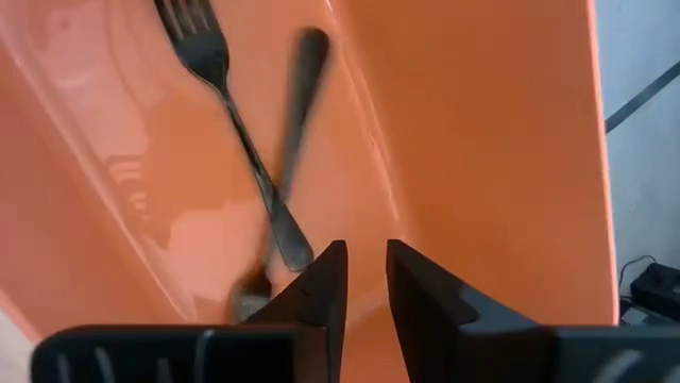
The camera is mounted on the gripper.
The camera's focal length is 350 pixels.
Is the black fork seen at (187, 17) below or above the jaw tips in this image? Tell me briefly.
In the image, the black fork seen at (187, 17) is above the jaw tips.

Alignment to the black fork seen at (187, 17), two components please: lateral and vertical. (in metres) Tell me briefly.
I'd say 0.082 meters left and 0.077 meters up.

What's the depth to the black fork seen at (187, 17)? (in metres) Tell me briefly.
Approximately 0.162 meters.

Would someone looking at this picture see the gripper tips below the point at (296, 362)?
No.

